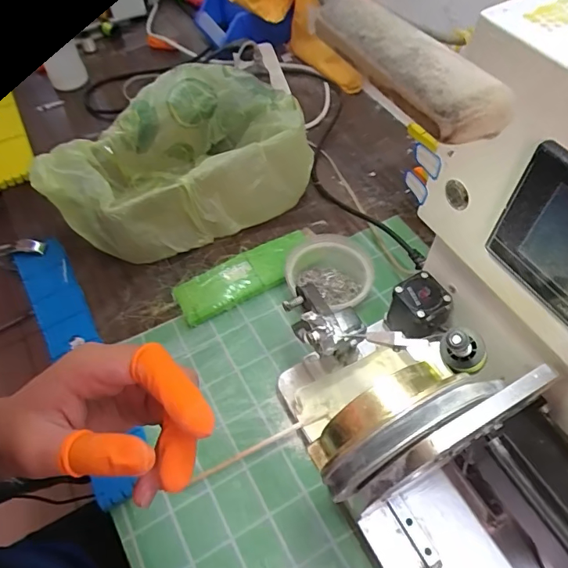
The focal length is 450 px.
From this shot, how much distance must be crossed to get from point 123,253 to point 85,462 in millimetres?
385

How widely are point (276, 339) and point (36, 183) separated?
1.141ft

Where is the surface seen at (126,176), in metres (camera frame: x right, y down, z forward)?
(-0.220, -0.150, 0.627)

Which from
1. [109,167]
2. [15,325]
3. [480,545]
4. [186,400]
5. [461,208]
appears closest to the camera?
[186,400]

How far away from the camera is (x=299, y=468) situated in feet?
1.44

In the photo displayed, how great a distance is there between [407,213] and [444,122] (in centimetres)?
51.6

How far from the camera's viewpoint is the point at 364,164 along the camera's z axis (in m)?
0.68

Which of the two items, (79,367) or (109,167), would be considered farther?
(109,167)

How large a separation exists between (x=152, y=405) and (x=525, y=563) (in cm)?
33.5

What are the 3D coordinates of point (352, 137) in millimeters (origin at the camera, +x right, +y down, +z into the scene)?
(110, -236, 725)

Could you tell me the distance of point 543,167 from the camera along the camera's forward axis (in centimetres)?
23.1

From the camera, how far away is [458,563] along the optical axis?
14.62 inches

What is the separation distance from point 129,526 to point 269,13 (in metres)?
0.88

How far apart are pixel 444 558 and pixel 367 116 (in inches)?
24.45

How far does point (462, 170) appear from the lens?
297 millimetres

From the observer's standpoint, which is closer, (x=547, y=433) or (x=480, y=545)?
(x=547, y=433)

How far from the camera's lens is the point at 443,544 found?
379mm

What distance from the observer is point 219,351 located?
510mm

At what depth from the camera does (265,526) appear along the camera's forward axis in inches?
16.16

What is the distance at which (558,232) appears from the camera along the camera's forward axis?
0.800 ft

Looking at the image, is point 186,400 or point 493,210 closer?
point 186,400

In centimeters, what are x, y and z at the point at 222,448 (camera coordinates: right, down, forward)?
(-6.2, 16.5, 45.1)

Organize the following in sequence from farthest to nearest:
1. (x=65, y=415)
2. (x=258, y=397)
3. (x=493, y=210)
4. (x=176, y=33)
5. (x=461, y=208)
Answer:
1. (x=176, y=33)
2. (x=258, y=397)
3. (x=461, y=208)
4. (x=493, y=210)
5. (x=65, y=415)
